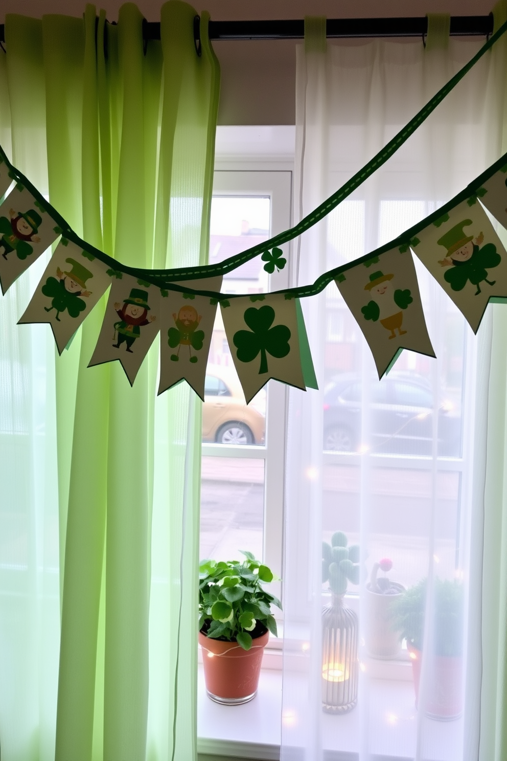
how far away is the triangular bunting flag at [387, 306] from the terracotta flower pot at [439, 684]
I need it in m. Leave out the unit.
0.72

What would a ruler say the terracotta flower pot at [439, 684] is, lengthwise? I need it in m. Leave out the unit.
0.15

longest dimension the window pane at [248, 277]
I need it in m. Leave out the unit.
0.53

which is nearer, the window pane at [248, 277] or the triangular bunting flag at [387, 306]
triangular bunting flag

